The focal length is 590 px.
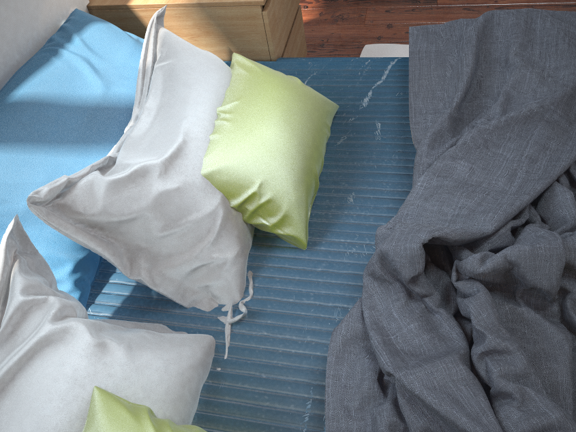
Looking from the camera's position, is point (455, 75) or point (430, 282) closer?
point (430, 282)

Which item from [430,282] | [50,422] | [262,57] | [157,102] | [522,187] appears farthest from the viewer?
[262,57]

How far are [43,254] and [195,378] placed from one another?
0.42m

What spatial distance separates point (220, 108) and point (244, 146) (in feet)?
0.46

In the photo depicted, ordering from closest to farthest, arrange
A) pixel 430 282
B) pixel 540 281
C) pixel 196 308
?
pixel 540 281 < pixel 430 282 < pixel 196 308

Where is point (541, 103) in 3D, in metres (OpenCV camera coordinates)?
(0.56, -0.25, 1.30)

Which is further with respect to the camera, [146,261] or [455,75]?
[455,75]

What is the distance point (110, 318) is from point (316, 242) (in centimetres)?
47

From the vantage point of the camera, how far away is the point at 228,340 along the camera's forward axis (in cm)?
123

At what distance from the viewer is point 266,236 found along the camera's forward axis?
1.39m

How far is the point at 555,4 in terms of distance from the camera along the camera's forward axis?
234 cm

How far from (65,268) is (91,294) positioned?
0.10 m

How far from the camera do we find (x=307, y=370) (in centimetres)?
117

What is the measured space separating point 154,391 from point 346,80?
40.3 inches

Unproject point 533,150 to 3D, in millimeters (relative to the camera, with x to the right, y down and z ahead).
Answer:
(511, -136, 1249)

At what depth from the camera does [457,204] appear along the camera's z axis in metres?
1.16

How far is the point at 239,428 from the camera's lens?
3.69 ft

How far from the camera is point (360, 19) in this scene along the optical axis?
2460 millimetres

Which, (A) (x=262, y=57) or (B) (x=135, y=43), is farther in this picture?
(A) (x=262, y=57)

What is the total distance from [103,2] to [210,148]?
0.85 meters

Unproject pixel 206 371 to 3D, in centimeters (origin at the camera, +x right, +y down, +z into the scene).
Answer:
(-15, 29, 118)

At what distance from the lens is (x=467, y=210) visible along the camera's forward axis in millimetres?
1143

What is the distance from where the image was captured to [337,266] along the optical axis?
1.31 m
